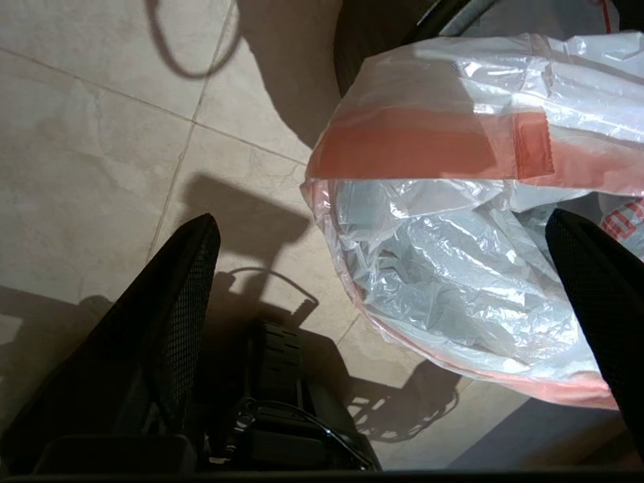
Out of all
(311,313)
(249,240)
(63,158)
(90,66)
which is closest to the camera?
(90,66)

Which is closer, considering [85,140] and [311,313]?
[85,140]

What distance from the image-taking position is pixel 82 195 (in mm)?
491

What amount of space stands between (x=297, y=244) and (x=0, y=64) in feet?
1.12

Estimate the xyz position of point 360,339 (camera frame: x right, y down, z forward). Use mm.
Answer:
(63, 158, 697)

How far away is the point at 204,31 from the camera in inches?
15.85

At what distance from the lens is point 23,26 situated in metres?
0.39

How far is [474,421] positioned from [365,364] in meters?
0.35

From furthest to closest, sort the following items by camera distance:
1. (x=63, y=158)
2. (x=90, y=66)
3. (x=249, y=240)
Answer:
(x=249, y=240) → (x=63, y=158) → (x=90, y=66)

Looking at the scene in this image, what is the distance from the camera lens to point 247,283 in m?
0.60

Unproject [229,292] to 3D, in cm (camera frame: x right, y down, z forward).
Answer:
(-12.5, 7.0, 60.3)

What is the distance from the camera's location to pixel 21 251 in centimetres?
52.8

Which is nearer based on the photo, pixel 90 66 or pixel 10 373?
pixel 90 66

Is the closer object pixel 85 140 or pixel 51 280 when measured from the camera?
pixel 85 140

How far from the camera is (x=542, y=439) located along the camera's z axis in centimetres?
100.1

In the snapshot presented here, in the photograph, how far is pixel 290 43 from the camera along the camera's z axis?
416mm

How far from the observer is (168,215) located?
520mm

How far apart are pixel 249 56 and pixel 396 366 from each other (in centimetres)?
55.4

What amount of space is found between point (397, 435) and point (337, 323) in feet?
1.30

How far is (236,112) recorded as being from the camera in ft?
1.48

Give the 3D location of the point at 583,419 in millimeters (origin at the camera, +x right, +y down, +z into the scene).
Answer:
(608, 414, 965)

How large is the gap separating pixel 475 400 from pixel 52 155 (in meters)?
0.82

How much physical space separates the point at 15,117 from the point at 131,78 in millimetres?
121
